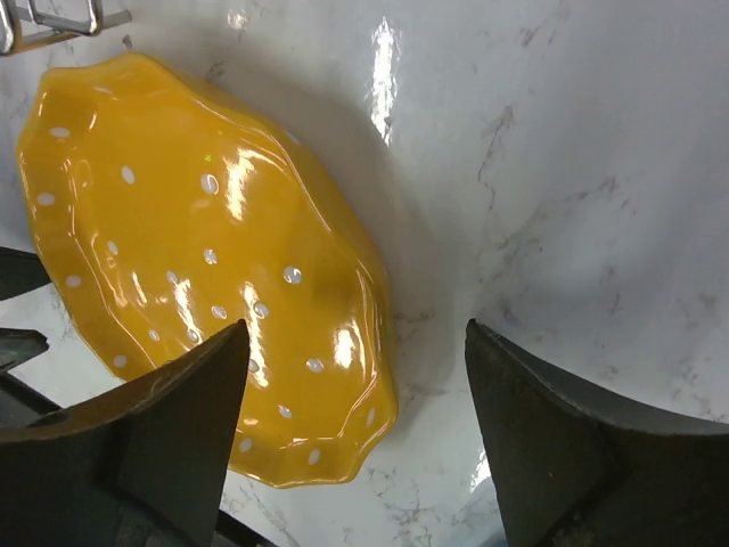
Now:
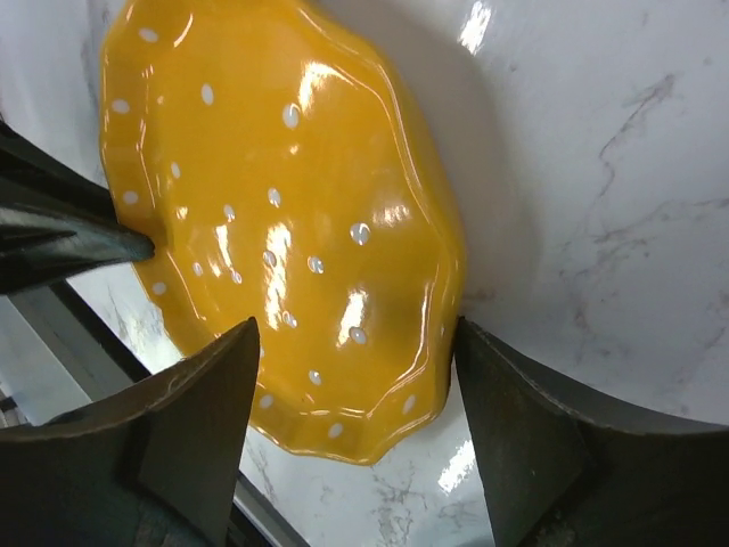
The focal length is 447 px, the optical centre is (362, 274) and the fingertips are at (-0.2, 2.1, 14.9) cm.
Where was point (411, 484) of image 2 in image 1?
[420, 502]
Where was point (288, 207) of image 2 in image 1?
[225, 264]
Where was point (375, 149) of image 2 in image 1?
[288, 201]
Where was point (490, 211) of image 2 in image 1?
[405, 242]
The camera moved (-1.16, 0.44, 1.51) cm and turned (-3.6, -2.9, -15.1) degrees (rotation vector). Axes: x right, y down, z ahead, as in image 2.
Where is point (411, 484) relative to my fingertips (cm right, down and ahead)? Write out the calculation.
Match in image 1: (420, 502)
Lens distortion: small
With the camera's turn undone = (420, 502) rotated by (3.6, 2.9, 15.1) degrees = (384, 479)
Parallax in x = 384 - 411 = -27 px
Pixels from centre = 384 - 362 = 22 px
Depth = (focal length · move right - pixels from centre · move ahead) / parallax = (447 · (-1.16) - 22 · 1.51) / (-27) = (-518.52 - 33.22) / (-27) = -551.74 / (-27) = 20.4 cm
Right of the camera = (x - centre x) · depth / focal length = (411 - 362) · 20.4 / 447 = 2.2 cm
Down from the camera = (y - centre y) · depth / focal length = (484 - 274) · 20.4 / 447 = 9.6 cm
Offset = (right, down, depth) - fingertips = (2.2, 9.6, 20.4) - (-0.2, 2.1, 14.9) = (2.4, 7.5, 5.5) cm
If I closed now, would that point be between the fingertips? no
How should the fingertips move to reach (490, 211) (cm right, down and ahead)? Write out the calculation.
Match in image 1: (405, 242)
Lens distortion: small
With the camera's turn undone = (405, 242) rotated by (3.6, 2.9, 15.1) degrees = (439, 229)
Parallax in x = 439 - 490 = -51 px
Pixels from centre = 439 - 362 = 77 px
Depth = (focal length · move right - pixels from centre · move ahead) / parallax = (447 · (-1.16) - 77 · 1.51) / (-51) = (-518.52 - 116.27) / (-51) = -634.79 / (-51) = 12.4 cm
Right of the camera = (x - centre x) · depth / focal length = (490 - 362) · 12.4 / 447 = 3.6 cm
Down from the camera = (y - centre y) · depth / focal length = (211 - 274) · 12.4 / 447 = -1.7 cm
Offset = (right, down, depth) - fingertips = (3.6, -1.7, 12.4) - (-0.2, 2.1, 14.9) = (3.8, -3.8, -2.5) cm
If I closed now, would that point be between the fingertips? no
